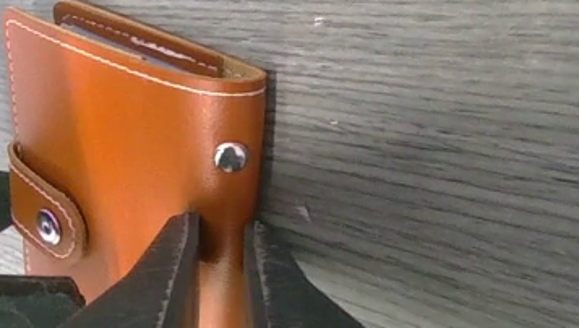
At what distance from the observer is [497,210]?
11.6 centimetres

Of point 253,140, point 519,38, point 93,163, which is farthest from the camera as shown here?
point 93,163

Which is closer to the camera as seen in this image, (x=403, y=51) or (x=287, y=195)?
(x=403, y=51)

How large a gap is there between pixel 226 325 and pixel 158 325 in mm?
71

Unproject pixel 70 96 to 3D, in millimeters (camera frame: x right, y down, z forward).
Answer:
(-52, -16, 162)

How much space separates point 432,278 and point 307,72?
0.04 metres

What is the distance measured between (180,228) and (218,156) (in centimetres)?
1.6

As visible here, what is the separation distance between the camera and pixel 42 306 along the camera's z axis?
15.2 centimetres

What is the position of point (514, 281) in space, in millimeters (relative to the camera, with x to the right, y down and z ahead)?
(36, 19, 118)

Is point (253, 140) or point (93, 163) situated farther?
point (93, 163)

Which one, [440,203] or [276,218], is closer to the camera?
[440,203]

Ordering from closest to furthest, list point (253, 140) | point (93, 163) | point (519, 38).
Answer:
point (519, 38) → point (253, 140) → point (93, 163)

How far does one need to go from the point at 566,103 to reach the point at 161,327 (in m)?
0.07

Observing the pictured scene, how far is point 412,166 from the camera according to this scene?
0.405 feet

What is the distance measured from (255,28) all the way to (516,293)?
68mm

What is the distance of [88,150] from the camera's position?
0.16 metres

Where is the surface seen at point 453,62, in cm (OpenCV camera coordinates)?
(2.6, -1.6, 11.3)

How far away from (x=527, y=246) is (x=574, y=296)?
0.01 m

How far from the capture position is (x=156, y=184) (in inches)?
5.90

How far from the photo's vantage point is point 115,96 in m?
0.15

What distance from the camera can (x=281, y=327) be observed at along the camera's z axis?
0.09 meters

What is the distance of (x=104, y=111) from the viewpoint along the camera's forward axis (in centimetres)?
15.4

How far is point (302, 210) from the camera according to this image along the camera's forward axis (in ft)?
0.47
